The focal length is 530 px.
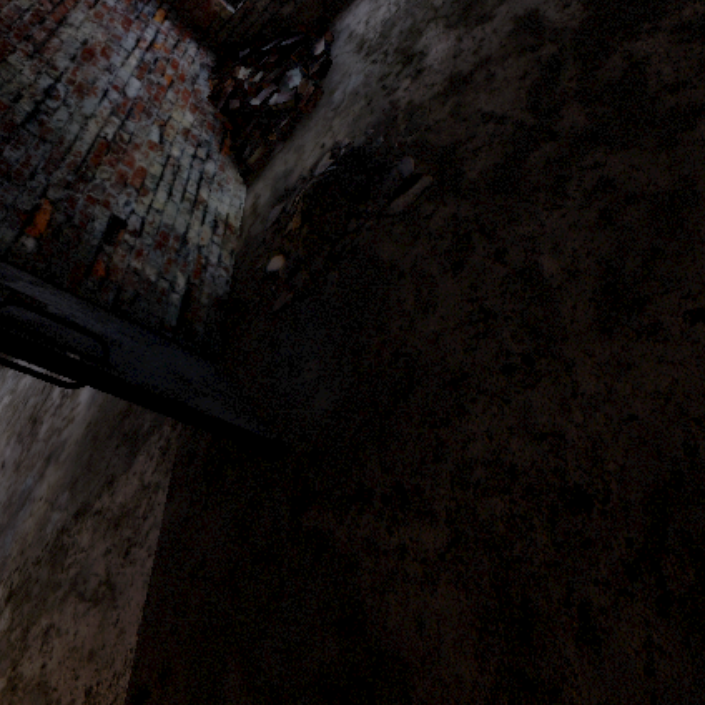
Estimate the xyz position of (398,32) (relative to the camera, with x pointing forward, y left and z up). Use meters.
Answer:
(3.78, -0.35, 2.42)

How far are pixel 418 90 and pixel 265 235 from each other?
1.47 m

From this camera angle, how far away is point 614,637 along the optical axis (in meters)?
1.29

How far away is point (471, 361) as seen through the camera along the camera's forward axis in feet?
6.37

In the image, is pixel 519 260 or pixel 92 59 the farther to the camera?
pixel 92 59

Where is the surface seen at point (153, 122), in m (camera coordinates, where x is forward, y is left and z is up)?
(4.09, 1.55, 1.82)

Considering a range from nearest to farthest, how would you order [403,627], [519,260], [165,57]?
[403,627] < [519,260] < [165,57]

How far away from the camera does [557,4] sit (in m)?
2.49

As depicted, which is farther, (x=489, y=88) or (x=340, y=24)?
(x=340, y=24)

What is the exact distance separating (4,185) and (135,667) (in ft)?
8.29

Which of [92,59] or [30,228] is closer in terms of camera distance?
[30,228]

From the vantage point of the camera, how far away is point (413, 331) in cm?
224

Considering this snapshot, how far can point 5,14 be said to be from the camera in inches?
136

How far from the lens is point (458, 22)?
316cm

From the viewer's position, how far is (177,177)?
4004 mm

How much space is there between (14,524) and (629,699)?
516 cm

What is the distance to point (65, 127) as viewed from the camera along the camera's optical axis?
11.2 ft

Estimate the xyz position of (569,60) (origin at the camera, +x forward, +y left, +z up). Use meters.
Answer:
(2.24, -0.99, 1.32)

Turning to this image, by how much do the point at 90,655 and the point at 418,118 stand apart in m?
3.40

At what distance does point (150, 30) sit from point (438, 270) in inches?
162

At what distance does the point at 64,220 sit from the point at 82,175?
0.43 m

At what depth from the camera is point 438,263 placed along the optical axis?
7.58ft

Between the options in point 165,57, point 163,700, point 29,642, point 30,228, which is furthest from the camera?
point 165,57
